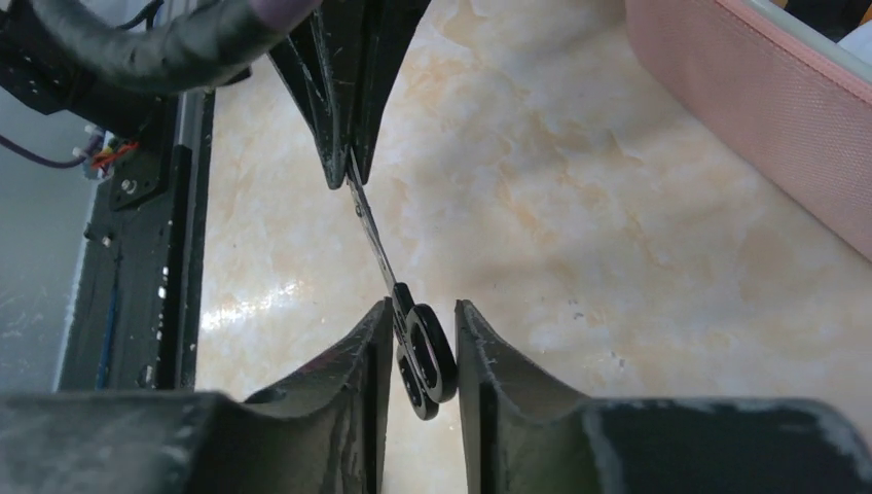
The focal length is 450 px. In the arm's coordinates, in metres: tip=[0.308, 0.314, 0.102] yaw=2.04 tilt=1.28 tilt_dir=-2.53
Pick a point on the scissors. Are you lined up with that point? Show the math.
Scissors: pixel (425, 357)
Going straight down, the gripper lands at: (438, 318)
Error right in the picture: about -0.006 m
Error up in the picture: about -0.012 m
Picture right, in the arm's axes = (cos(yaw), sin(yaw)) = (cos(2.04), sin(2.04)) = (-0.452, 0.892)
Picture up, in the arm's axes = (-sin(yaw), cos(yaw)) = (-0.892, -0.452)
Move = error right * picture right + error up * picture up = -0.006 * (-0.452, 0.892) + (-0.012) * (-0.892, -0.452) = (0.013, 0.000) m
Target = tip + move = (0.308, 0.314) + (0.013, 0.000) = (0.321, 0.314) m
Distance to move = sqrt(0.013^2 + 0.000^2) = 0.013 m
Lined up (within 0.02 m)? 0.013 < 0.02, so yes
